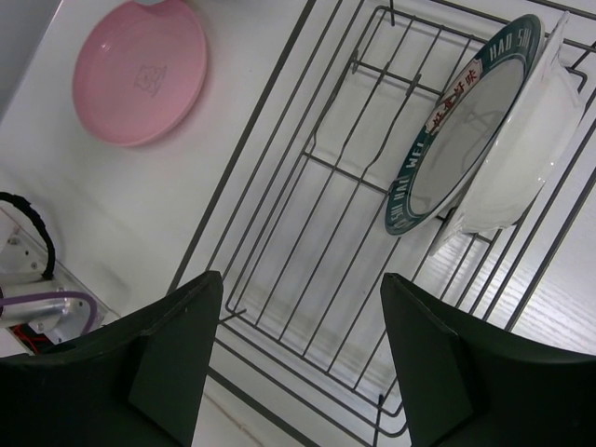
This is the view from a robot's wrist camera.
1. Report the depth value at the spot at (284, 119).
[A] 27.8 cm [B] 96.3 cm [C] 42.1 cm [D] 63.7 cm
C
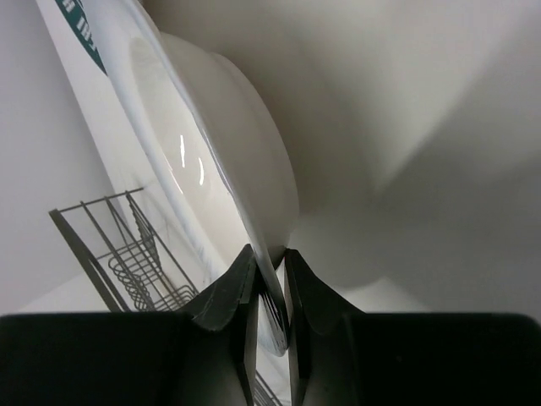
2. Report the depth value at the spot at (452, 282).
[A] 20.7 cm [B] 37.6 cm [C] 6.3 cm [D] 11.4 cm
D
